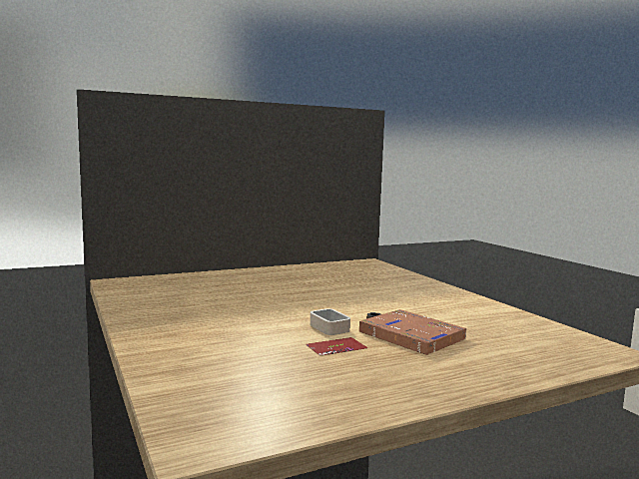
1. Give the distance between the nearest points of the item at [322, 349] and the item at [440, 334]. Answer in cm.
3.2 centimetres
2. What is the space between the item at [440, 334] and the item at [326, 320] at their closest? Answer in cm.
1.6 centimetres
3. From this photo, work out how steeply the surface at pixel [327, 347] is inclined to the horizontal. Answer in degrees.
0 degrees
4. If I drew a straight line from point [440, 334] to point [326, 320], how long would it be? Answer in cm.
18.9 centimetres
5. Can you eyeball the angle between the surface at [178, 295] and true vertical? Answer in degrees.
90 degrees
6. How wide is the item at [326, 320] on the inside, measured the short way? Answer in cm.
4.1 centimetres
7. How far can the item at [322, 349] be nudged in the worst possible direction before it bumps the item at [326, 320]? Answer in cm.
2.2 centimetres
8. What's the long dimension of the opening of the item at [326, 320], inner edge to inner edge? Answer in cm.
6.3 centimetres
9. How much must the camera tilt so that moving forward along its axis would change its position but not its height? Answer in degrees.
9 degrees
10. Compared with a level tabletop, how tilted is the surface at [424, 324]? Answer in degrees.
0 degrees
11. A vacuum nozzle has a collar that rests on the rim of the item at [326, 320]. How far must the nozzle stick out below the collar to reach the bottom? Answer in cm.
1.9 centimetres
